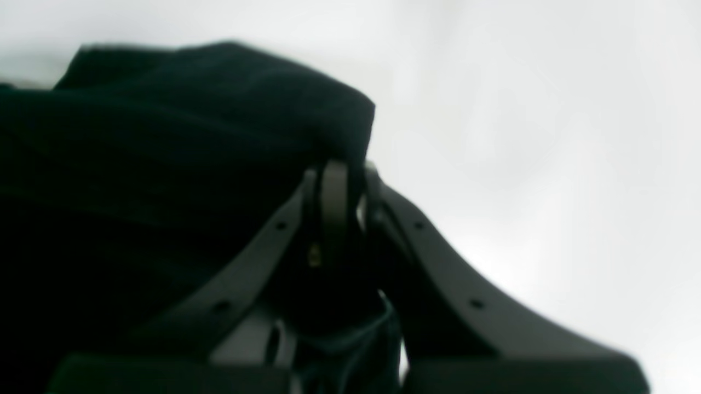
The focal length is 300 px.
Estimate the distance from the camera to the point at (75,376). Around 3.9 centimetres.
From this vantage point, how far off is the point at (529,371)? Around 4.0 centimetres.
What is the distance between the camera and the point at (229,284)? Around 6.4 centimetres.
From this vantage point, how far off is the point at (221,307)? Around 5.8 centimetres.
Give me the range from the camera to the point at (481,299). Around 5.8 centimetres.
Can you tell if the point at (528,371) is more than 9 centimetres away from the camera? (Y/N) N.
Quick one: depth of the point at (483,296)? Around 5.9 centimetres.
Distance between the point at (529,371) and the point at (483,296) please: Around 2.0 centimetres.
